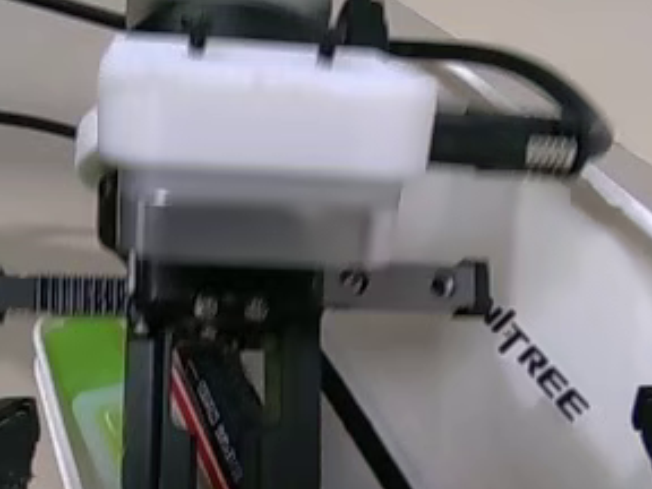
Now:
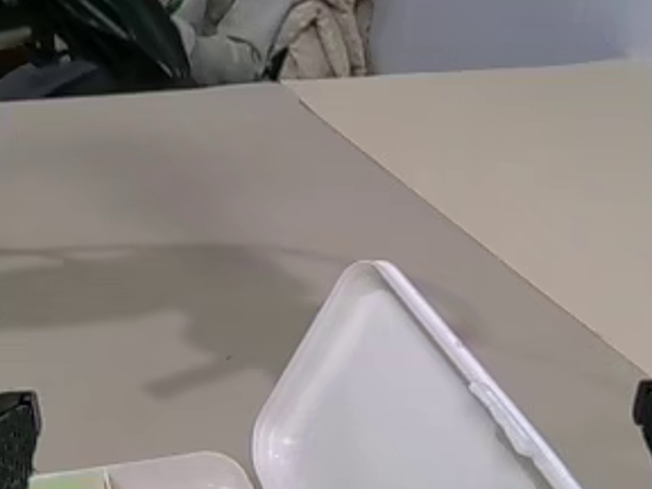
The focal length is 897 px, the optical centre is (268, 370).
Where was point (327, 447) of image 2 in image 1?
hidden
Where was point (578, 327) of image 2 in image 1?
hidden
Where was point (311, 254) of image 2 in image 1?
hidden
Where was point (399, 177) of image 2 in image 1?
[399, 0]
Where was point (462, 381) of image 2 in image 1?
hidden
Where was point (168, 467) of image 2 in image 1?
hidden
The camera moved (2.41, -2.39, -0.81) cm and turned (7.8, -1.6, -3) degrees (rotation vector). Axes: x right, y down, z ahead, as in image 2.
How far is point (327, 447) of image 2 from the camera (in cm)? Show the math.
Match in image 1: hidden, so can't triangulate
Depth by eye ~ 29.2 cm
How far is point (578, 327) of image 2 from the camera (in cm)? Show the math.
Match in image 1: hidden, so can't triangulate
Depth by eye ~ 46.9 cm
